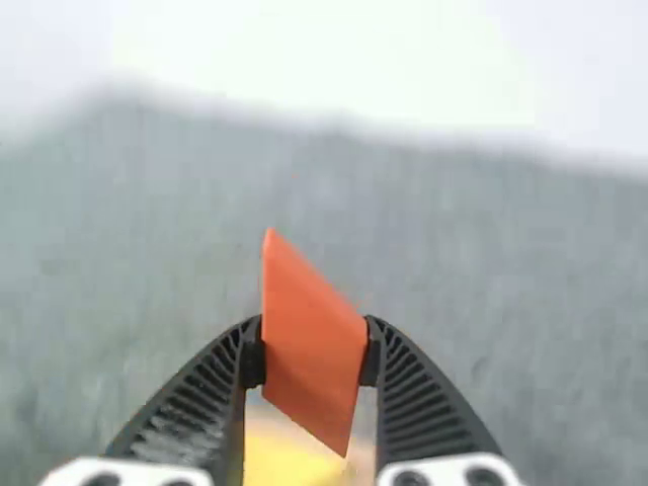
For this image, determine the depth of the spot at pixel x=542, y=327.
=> 25.0 centimetres
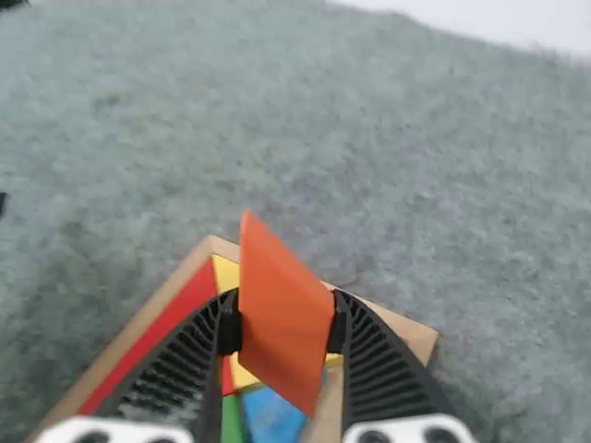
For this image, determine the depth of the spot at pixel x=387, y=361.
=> 9.4 centimetres
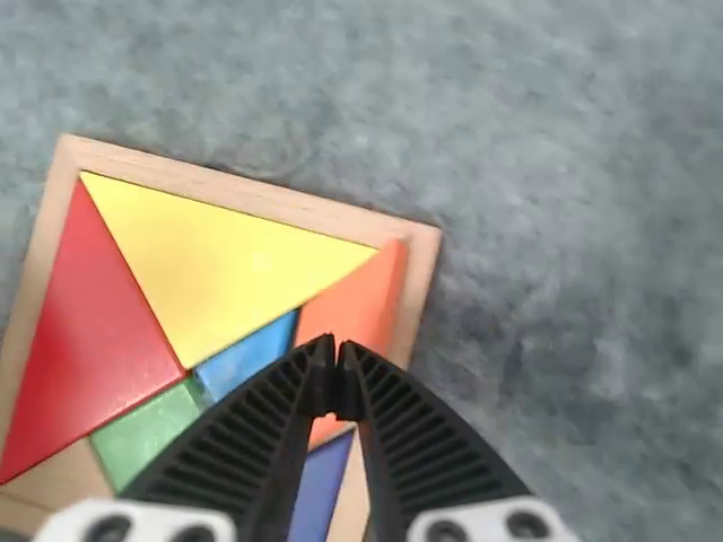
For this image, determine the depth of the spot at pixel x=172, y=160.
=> 15.6 centimetres
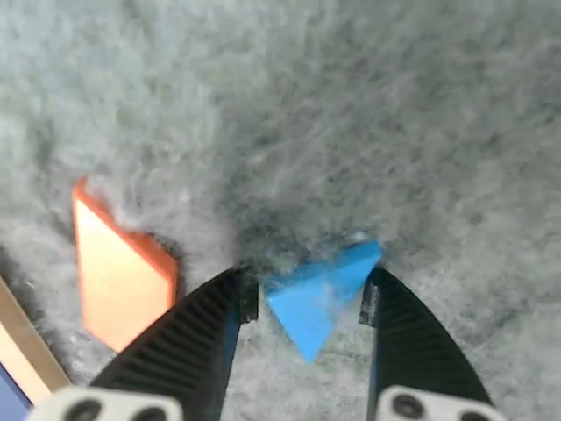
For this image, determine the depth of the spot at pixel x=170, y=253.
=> 11.4 centimetres
